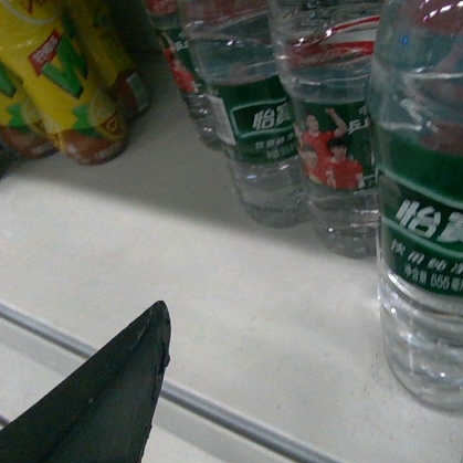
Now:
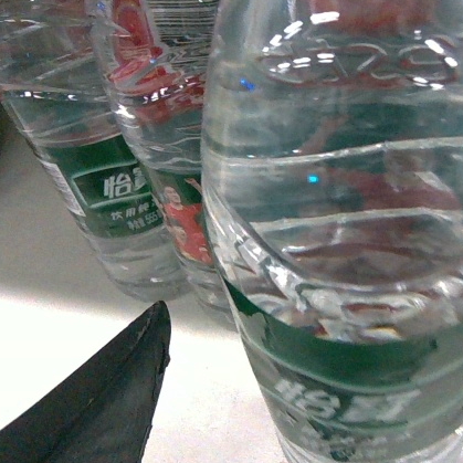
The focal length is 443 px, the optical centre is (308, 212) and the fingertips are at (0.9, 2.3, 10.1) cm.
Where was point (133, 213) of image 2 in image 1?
[272, 144]
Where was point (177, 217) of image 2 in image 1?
[312, 143]
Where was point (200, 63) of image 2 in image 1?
[349, 16]
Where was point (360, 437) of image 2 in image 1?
[450, 261]
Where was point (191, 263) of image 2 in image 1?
[316, 187]
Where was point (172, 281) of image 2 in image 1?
[292, 209]
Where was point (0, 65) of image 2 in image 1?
[192, 19]
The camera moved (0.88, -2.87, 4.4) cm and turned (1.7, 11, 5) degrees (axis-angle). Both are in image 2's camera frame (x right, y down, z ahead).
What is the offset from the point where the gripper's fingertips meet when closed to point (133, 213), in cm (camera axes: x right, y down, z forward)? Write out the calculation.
In image 1: (272, 144)
Lens distortion: small
Corrected for the turn = (272, 144) rotated by (-1.7, -11, -5) degrees = (179, 163)
Shift in y = 163 - 213 = -50 px
Pixels from centre = 163 - 212 = -49 px
Depth = (focal length * move down - pixels from centre * move ahead) / shift = (443 * (-2.87) - (-49) * 4.4) / (-50) = (-1271.41 - (-215.6)) / (-50) = -1055.81 / (-50) = 21.1 cm
Right of the camera = (x - centre x) * depth / focal length = (133 - 308) * 21.1 / 443 = -8.3 cm
Down from the camera = (y - centre y) * depth / focal length = (213 - 212) * 21.1 / 443 = 0.0 cm
Offset = (right, down, depth) - fingertips = (-8.3, 0.0, 21.1) - (0.9, 2.3, 10.1) = (-9.2, -2.3, 11.0) cm
Between the fingers? no
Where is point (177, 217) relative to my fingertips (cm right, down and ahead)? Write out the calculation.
In image 1: (312, 143)
Lens distortion: small
Corrected for the turn = (312, 143) rotated by (-1.7, -11, -5) degrees = (221, 159)
Shift in y = 159 - 217 = -58 px
Pixels from centre = 159 - 212 = -53 px
Depth = (focal length * move down - pixels from centre * move ahead) / shift = (443 * (-2.87) - (-53) * 4.4) / (-58) = (-1271.41 - (-233.2)) / (-58) = -1038.21 / (-58) = 17.9 cm
Right of the camera = (x - centre x) * depth / focal length = (177 - 308) * 17.9 / 443 = -5.3 cm
Down from the camera = (y - centre y) * depth / focal length = (217 - 212) * 17.9 / 443 = 0.2 cm
Offset = (right, down, depth) - fingertips = (-5.3, 0.2, 17.9) - (0.9, 2.3, 10.1) = (-6.2, -2.1, 7.8) cm
Between the fingers? no
